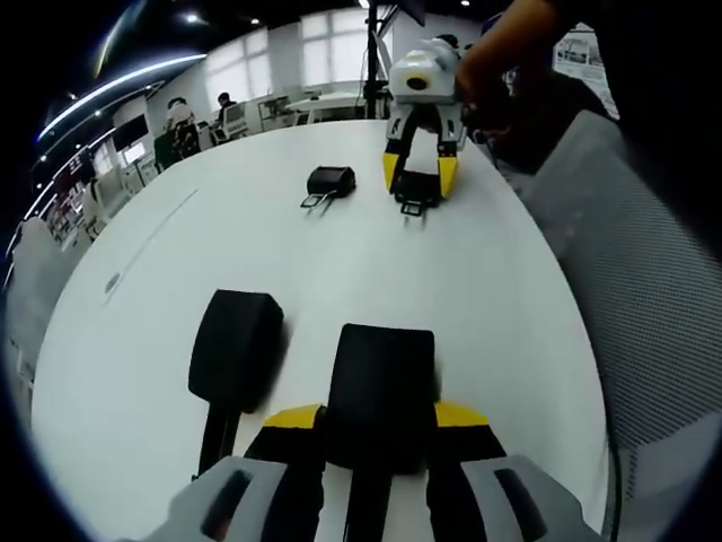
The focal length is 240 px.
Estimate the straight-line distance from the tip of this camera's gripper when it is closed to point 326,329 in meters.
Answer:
0.06

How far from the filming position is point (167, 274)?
0.19 meters

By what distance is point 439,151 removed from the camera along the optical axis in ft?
0.77

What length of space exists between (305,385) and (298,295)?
69 millimetres

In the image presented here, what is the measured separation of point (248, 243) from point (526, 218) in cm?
31.5

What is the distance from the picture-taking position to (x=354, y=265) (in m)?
0.19

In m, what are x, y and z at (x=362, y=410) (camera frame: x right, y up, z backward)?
(-0.004, -0.052, -0.091)

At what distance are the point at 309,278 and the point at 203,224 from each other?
0.20m

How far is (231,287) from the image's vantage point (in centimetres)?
17.9

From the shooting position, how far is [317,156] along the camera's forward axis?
0.37 meters

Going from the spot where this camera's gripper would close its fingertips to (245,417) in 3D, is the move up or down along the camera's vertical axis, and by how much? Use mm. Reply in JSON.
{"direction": "down", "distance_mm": 21}

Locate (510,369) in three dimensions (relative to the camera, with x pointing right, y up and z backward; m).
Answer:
(0.092, -0.054, -0.132)

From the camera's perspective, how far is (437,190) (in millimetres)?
241

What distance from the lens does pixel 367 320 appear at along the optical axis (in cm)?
15.9

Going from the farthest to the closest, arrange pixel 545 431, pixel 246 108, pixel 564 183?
pixel 246 108 > pixel 564 183 > pixel 545 431

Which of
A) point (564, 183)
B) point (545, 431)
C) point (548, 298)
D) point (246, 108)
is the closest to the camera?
point (545, 431)

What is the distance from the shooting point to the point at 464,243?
0.678 ft

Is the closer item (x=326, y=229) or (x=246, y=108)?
(x=326, y=229)

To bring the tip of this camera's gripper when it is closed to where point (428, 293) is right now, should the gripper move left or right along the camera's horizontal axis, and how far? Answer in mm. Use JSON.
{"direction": "right", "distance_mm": 38}

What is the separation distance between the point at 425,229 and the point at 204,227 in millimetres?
266

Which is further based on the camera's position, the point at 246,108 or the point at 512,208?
the point at 246,108

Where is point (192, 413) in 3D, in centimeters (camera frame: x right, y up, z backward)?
(-12.2, -8.6, -11.1)

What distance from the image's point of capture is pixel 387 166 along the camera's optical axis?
0.26 meters

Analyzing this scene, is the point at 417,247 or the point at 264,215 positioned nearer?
the point at 417,247

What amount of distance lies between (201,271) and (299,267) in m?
0.11

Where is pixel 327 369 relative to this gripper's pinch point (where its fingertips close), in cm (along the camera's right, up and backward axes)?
(-3.0, 0.8, -2.2)
